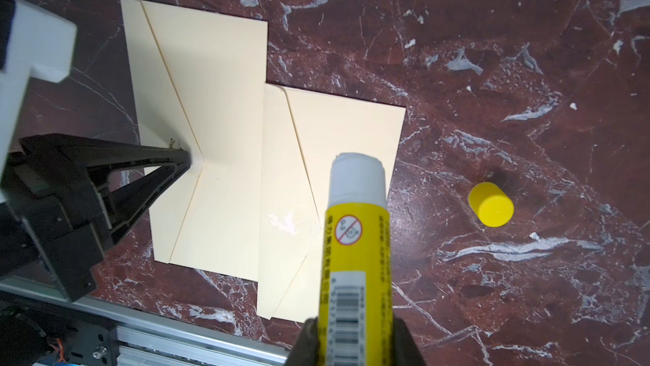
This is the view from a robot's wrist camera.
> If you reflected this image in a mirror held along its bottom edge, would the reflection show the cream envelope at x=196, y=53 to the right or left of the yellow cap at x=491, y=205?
left
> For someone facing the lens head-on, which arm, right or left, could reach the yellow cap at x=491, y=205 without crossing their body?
left
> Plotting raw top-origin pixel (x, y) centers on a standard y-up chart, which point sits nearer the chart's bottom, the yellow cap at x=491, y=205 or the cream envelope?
the cream envelope
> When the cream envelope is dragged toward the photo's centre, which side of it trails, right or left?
left
